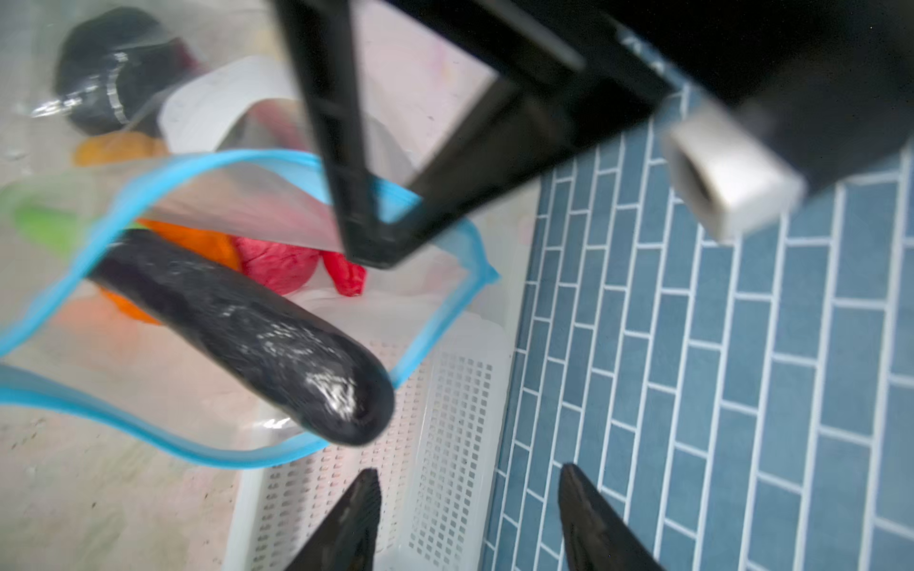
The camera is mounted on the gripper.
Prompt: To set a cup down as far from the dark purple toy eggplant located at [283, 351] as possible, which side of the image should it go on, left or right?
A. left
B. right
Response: B.

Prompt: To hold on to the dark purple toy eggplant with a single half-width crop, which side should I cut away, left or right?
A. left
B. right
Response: B.

